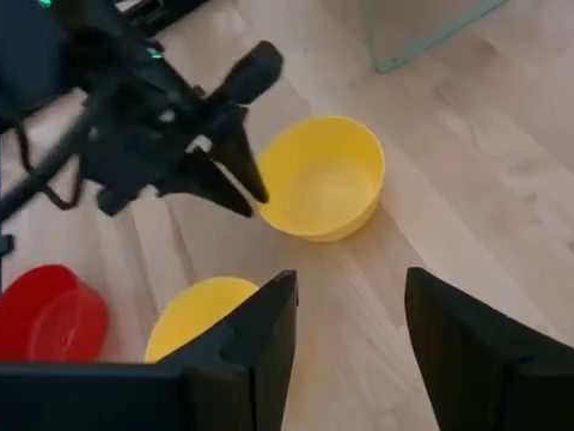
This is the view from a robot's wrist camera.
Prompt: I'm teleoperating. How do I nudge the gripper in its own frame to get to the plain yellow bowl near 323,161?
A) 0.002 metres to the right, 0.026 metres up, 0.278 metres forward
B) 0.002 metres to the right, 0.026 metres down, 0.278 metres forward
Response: B

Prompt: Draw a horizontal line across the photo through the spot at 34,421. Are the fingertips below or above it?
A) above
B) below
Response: A

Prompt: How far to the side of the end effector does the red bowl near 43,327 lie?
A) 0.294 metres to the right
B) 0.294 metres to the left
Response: B

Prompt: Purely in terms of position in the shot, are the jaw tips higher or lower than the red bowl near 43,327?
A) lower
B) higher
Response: B

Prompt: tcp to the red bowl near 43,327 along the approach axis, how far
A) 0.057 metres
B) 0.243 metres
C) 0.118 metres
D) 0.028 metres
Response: B

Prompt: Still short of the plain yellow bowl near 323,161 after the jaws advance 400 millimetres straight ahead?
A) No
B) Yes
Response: A

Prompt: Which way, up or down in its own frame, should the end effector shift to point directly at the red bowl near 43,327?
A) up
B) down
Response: B

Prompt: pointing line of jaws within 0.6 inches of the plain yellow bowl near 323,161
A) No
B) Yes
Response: A

